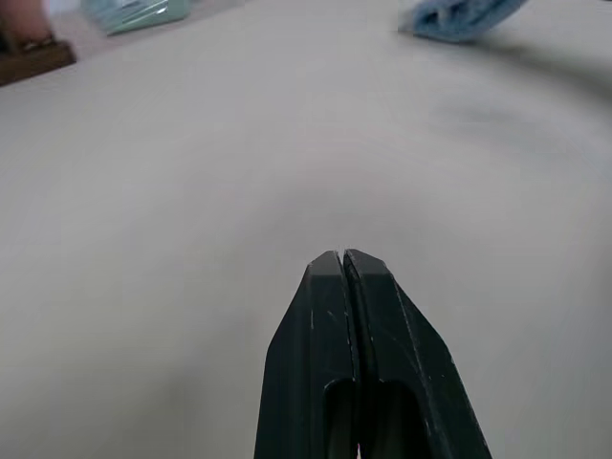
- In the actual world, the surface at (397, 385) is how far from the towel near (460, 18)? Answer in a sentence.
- The distance separating the surface at (397, 385) and the towel near (460, 18) is roughly 44.0cm.
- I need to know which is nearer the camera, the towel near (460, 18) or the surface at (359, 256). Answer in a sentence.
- Comparing how far the towel near (460, 18) and the surface at (359, 256) are from the camera, the nearer is the surface at (359, 256).
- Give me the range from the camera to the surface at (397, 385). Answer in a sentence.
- The estimated depth of the surface at (397, 385) from the camera is 5.8cm.
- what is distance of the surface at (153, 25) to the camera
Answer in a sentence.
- Looking through the camera, the surface at (153, 25) is about 50.8cm away.
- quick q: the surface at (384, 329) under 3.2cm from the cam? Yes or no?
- No
